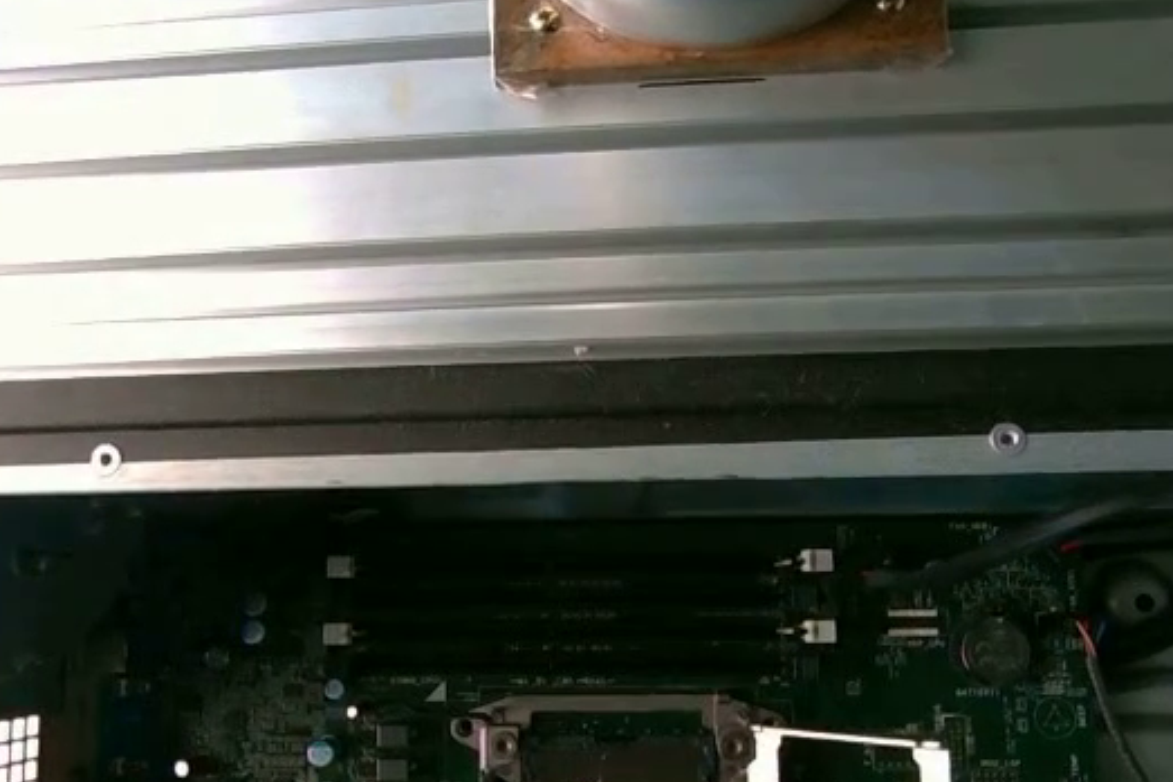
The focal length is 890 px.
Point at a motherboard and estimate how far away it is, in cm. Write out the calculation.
Location: (319, 666)
Edge pixels: (97, 769), (1093, 777)
Size in pixels = sqrt((1093 - 97)**2 + (777 - 769)**2) = 996 px
Physical size ~ 30.9 cm
Depth = focal length * physical size / size in pixels = 890 * 30.9 / 996 = 27.6 cm
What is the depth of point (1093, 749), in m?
0.27
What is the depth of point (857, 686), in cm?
27.6
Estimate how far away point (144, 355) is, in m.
0.32
